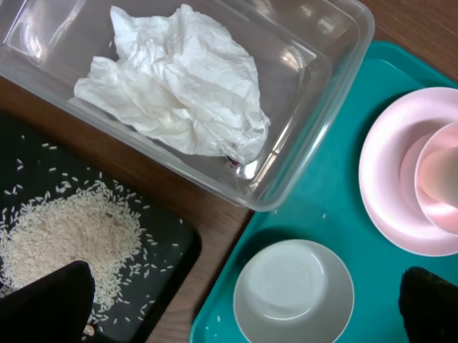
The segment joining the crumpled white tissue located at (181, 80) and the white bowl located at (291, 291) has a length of 9.9 inches.
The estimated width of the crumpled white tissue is 6.5 inches.
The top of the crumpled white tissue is 2.8 inches above the work surface.
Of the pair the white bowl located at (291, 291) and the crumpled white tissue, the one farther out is the white bowl.
